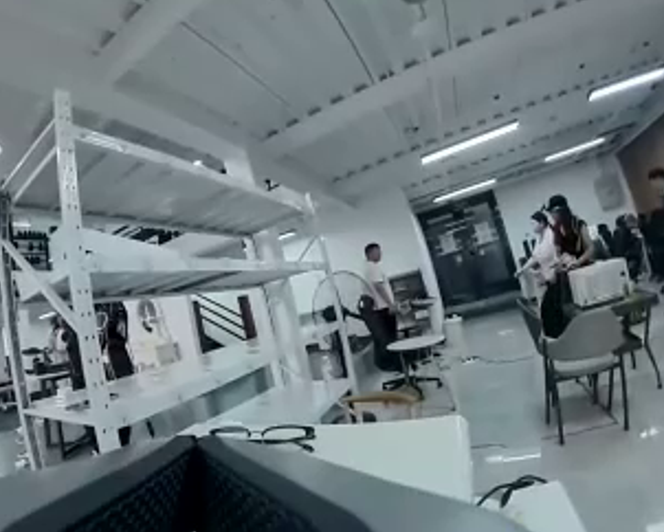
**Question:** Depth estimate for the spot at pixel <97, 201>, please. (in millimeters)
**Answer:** It's about 1202 mm away.

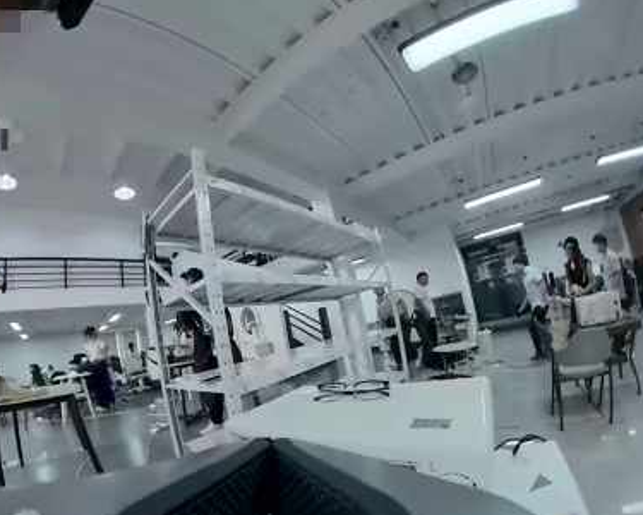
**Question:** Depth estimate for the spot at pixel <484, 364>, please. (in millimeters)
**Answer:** It's about 3597 mm away.

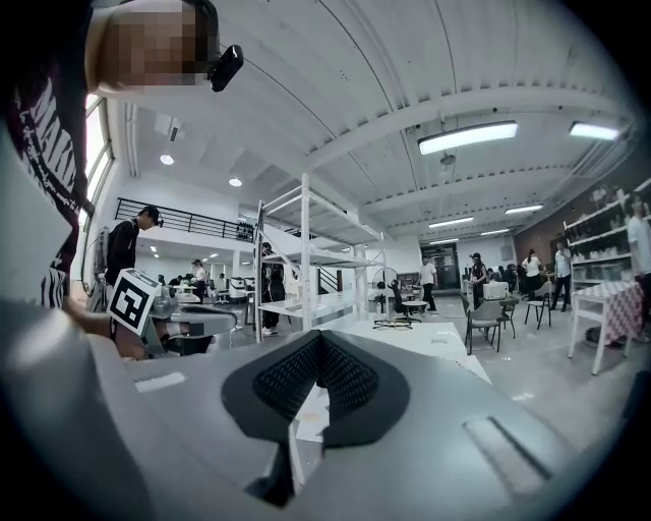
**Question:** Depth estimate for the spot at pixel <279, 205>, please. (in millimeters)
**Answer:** It's about 1256 mm away.

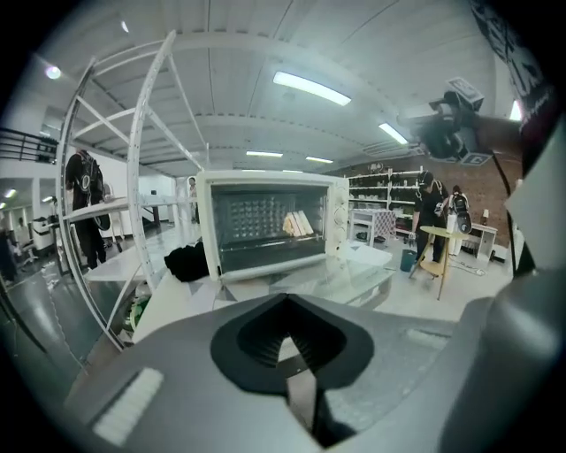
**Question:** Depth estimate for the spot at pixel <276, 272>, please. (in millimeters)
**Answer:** It's about 335 mm away.

